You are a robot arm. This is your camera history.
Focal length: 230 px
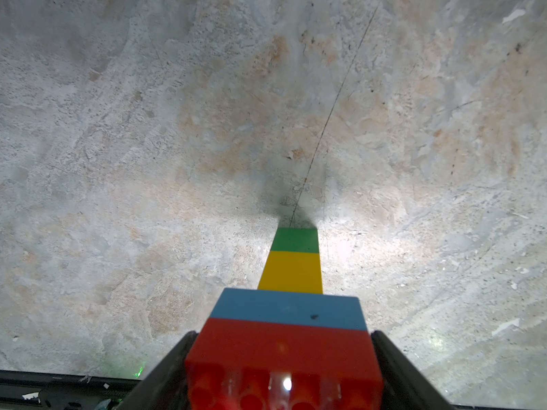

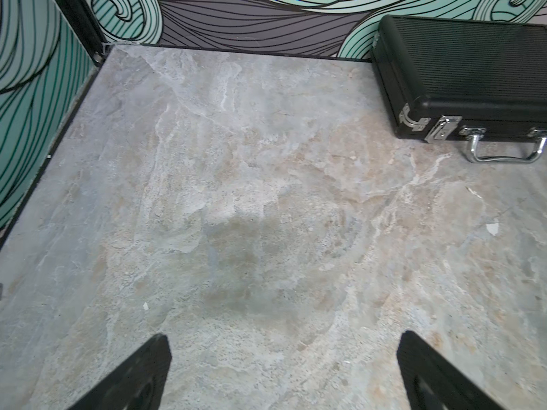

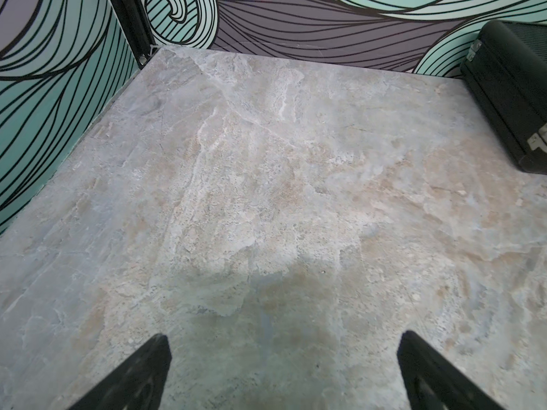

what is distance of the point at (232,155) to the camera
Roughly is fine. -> 24 cm.
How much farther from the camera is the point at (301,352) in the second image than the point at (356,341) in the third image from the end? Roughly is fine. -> 13 cm.
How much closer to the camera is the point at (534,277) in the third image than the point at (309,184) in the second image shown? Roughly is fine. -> 12 cm.
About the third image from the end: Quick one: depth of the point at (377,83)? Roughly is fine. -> 15 cm.
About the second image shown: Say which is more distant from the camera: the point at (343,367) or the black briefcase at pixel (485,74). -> The black briefcase at pixel (485,74).
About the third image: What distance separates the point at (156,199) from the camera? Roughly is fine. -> 21 cm.
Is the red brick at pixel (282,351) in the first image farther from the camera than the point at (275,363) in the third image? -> No.
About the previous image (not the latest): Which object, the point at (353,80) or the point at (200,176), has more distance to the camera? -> The point at (353,80).
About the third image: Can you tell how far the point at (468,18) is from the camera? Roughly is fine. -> 32 cm.
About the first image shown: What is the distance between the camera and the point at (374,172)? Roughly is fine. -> 16 cm.
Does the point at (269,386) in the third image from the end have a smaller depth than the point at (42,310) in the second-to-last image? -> Yes.
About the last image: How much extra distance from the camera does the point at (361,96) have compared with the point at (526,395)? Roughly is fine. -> 17 cm.
